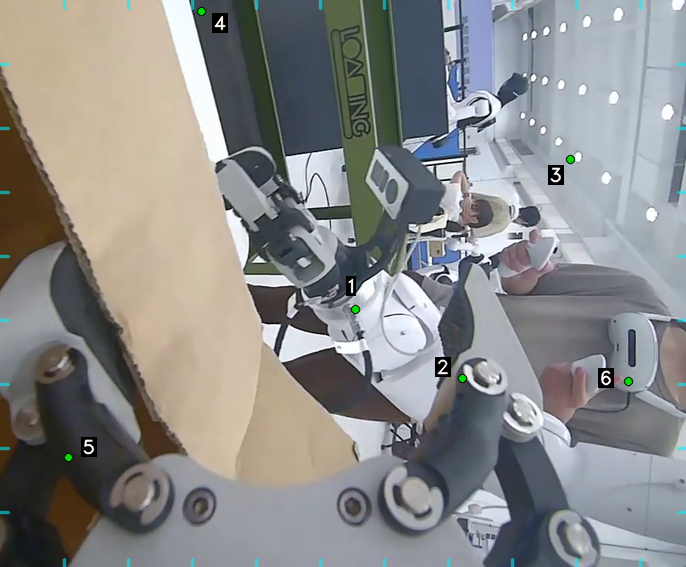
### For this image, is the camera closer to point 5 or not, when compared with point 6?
yep

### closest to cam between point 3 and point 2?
point 2

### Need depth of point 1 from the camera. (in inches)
14 inches

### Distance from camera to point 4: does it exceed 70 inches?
nope

